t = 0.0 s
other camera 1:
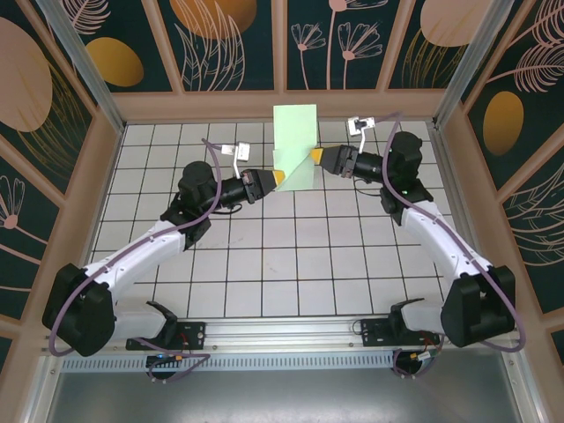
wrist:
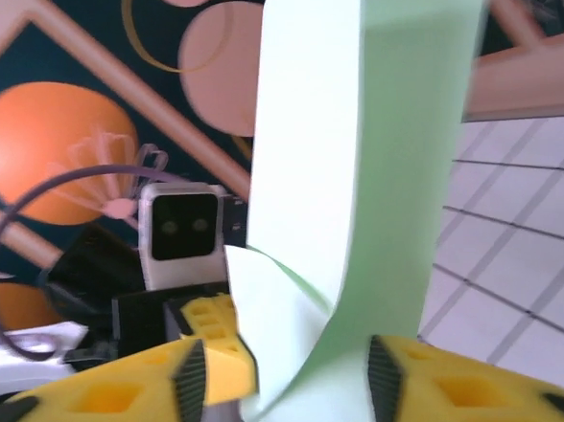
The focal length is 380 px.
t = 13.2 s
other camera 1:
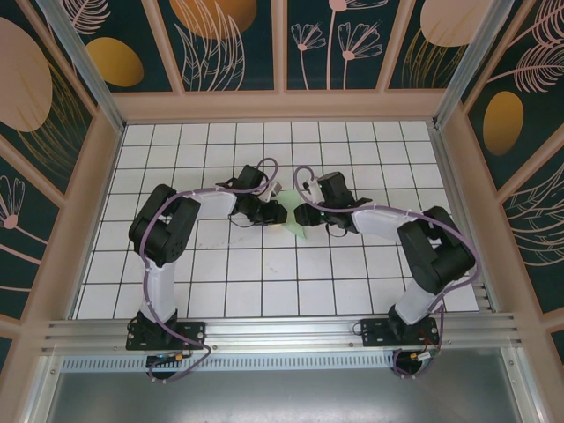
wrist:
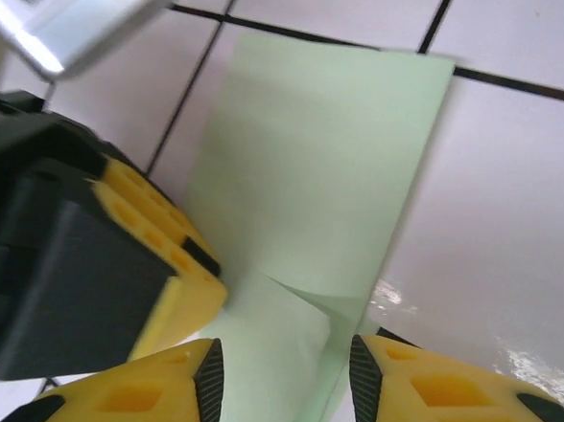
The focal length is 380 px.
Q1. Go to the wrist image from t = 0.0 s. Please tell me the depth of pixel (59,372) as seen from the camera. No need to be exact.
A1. about 349 millimetres

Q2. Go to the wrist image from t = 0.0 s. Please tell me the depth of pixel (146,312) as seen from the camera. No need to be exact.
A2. about 215 millimetres

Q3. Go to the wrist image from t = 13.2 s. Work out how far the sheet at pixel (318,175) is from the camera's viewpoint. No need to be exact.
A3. about 154 millimetres

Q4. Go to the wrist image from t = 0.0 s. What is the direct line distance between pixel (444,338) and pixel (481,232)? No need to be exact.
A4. about 172 millimetres

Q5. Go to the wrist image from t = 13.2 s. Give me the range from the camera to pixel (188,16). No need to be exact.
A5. about 200 millimetres

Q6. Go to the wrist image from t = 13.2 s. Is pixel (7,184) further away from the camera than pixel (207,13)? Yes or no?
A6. no

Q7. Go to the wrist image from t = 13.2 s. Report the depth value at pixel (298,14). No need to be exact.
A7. about 174 millimetres

